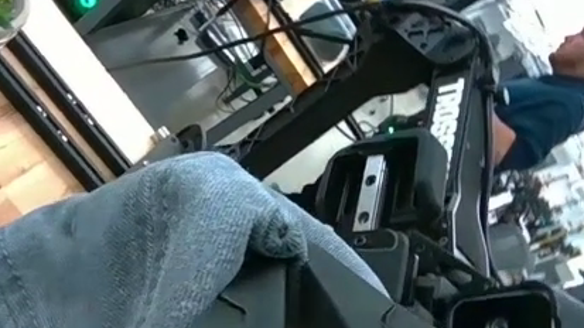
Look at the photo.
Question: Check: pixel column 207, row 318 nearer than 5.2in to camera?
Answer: Yes.

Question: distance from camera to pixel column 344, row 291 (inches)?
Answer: 3.1in.

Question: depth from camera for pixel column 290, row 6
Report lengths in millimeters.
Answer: 1693mm.

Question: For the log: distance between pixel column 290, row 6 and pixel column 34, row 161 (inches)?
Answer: 52.7in.

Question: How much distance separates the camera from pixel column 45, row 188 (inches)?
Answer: 20.1in.

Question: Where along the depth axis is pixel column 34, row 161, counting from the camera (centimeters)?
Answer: 51.6cm.

